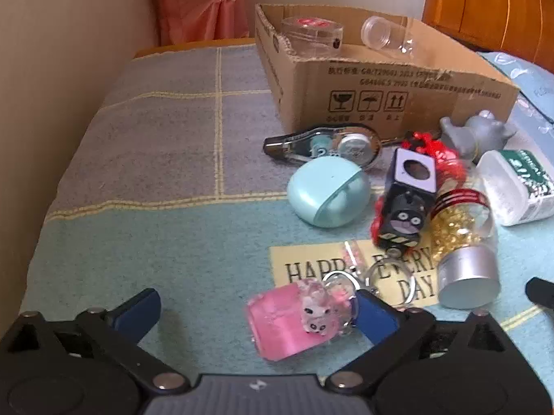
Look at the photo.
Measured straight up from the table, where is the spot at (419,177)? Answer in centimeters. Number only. 4.7
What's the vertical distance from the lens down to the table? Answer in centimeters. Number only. 15.2
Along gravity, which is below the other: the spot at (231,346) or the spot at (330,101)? spot at (231,346)
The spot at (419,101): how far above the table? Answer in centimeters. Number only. 4.8
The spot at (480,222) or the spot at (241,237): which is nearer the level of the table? spot at (241,237)
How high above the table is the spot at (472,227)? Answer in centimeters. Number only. 3.9
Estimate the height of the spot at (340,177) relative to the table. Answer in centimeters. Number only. 2.2
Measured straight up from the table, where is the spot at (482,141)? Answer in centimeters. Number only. 3.6
